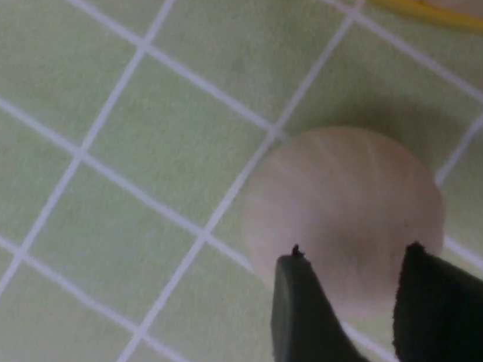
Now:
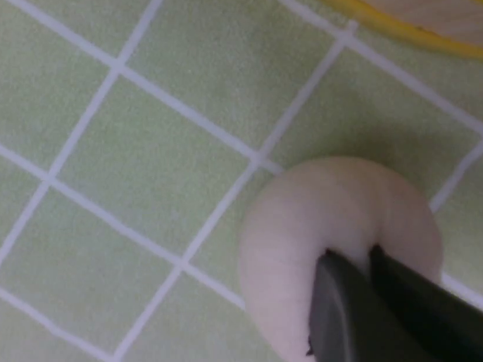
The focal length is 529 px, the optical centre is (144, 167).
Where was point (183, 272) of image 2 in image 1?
[206, 243]
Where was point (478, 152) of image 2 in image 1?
[482, 120]
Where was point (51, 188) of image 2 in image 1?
[82, 163]
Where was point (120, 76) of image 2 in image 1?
[146, 54]
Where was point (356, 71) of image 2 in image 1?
[365, 46]
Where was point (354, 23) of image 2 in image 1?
[361, 0]
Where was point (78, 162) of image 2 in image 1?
[107, 136]
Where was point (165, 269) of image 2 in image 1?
[189, 241]
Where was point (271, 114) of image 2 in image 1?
[286, 88]
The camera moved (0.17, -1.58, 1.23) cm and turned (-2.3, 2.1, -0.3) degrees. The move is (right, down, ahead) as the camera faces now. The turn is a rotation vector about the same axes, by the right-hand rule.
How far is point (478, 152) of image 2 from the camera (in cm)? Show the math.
Match in image 1: (482, 120)
Lens distortion: small
Without the rotation = (482, 120) rotated by (2.3, -2.1, 0.3) degrees = (457, 101)
Parallax in y = 101 − 152 = -51 px
Pixels from centre = 101 − 167 = -66 px
Depth = (focal length × move down − pixels from centre × move ahead) / parallax = (529 × (-1.58) − (-66) × 1.23) / (-51) = (-835.82 − (-81.18)) / (-51) = -754.64 / (-51) = 14.8 cm
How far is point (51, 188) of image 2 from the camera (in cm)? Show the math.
Match in image 1: (82, 163)
Lens distortion: small
Without the rotation = (82, 163) rotated by (2.3, -2.1, 0.3) degrees = (62, 141)
Parallax in y = 141 − 188 = -47 px
Pixels from centre = 141 − 167 = -26 px
Depth = (focal length × move down − pixels from centre × move ahead) / parallax = (529 × (-1.58) − (-26) × 1.23) / (-47) = (-835.82 − (-31.98)) / (-47) = -803.84 / (-47) = 17.1 cm
